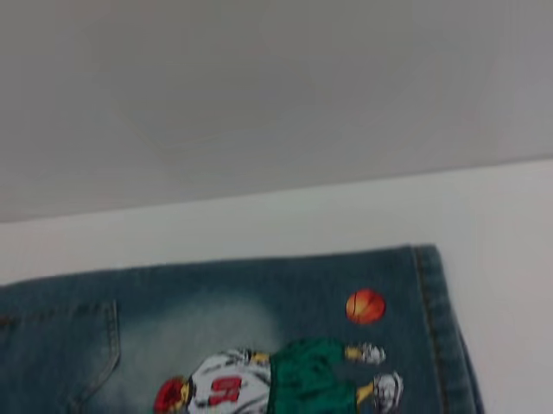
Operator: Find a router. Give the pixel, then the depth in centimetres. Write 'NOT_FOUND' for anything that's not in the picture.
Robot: NOT_FOUND
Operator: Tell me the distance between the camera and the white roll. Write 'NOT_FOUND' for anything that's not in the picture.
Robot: NOT_FOUND
